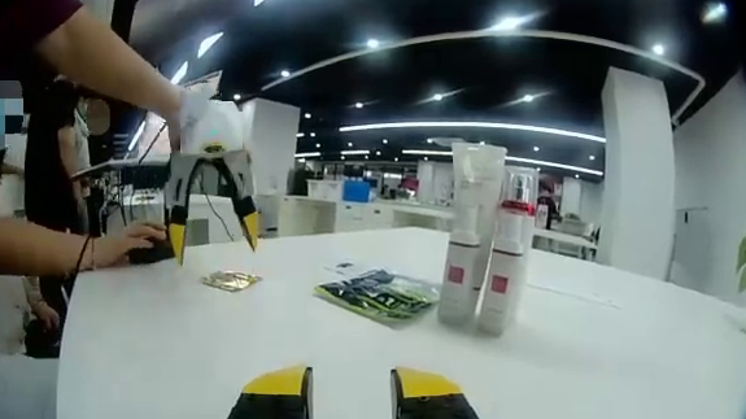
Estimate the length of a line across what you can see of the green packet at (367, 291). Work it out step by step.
Actual size: about 12.8 cm
Endpoints: (331, 282), (428, 308)
Size in pixels = sqrt((428 - 331)^2 + (308 - 282)^2) = 100 px
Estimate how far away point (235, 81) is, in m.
3.71
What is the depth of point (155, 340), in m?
0.17
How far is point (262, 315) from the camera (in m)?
0.25
